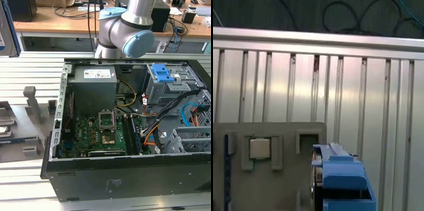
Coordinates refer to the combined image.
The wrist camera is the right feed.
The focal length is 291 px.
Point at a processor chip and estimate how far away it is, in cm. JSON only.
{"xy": [259, 148], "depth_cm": 46.2}
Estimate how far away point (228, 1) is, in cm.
134.5
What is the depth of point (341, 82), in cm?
48.8
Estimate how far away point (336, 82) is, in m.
0.485
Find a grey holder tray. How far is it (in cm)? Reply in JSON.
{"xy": [261, 201], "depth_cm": 46.8}
